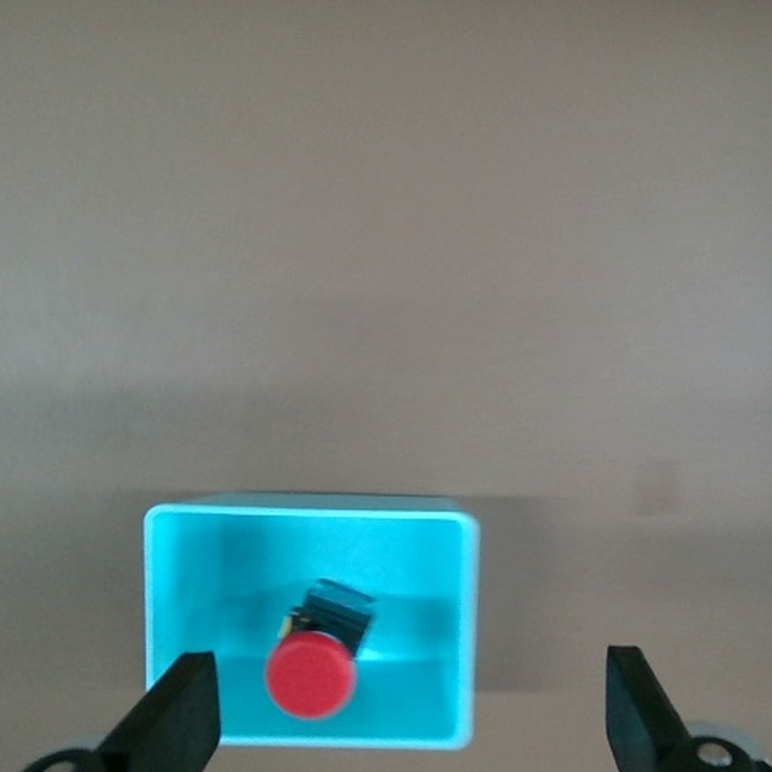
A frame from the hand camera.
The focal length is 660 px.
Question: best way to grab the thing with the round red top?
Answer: grip the sides, don't press the top

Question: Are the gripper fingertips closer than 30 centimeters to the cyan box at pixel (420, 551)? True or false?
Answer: True

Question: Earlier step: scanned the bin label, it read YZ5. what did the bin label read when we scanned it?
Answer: The bin label read YZ5.

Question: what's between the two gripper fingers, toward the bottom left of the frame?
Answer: an open plastic bin

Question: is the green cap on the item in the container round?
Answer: It's round, but the cap is red, not green.

